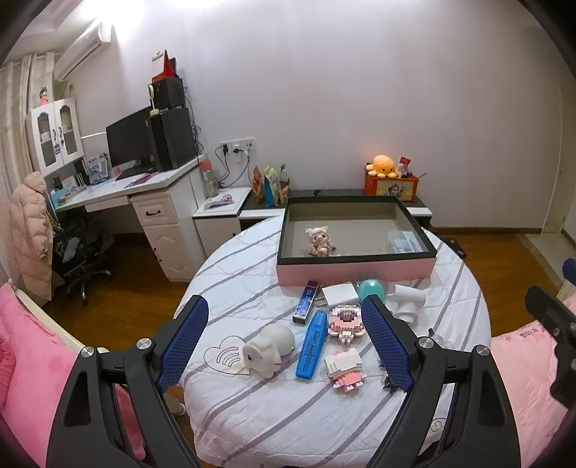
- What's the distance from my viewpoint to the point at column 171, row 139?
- 3.6 feet
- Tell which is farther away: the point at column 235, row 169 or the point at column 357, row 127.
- the point at column 235, row 169
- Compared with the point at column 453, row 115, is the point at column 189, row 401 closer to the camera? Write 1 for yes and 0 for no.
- 1
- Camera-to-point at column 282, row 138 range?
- 4.4 feet
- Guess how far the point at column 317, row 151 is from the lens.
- 4.5 feet
